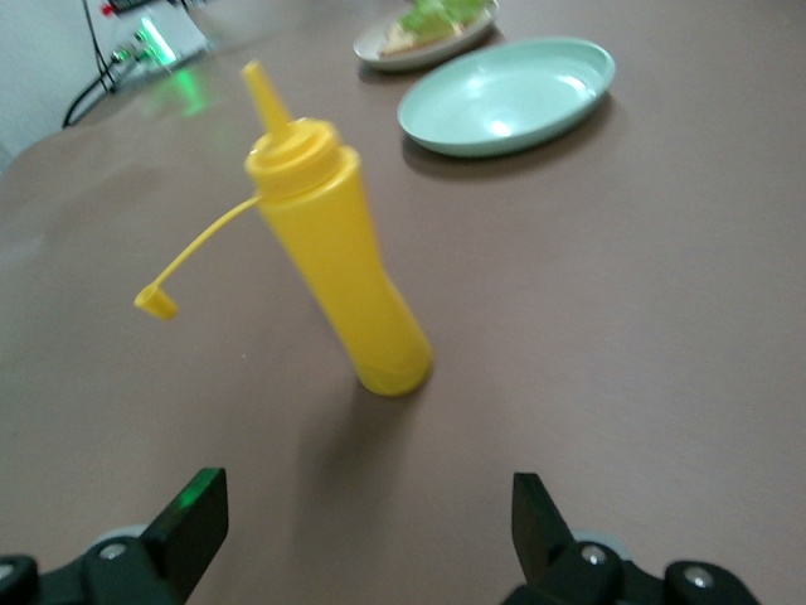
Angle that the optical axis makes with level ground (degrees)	43
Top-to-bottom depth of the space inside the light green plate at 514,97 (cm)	2.0
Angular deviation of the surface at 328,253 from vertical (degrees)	1
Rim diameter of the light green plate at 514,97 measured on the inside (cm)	19.1
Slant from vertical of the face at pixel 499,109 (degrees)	88
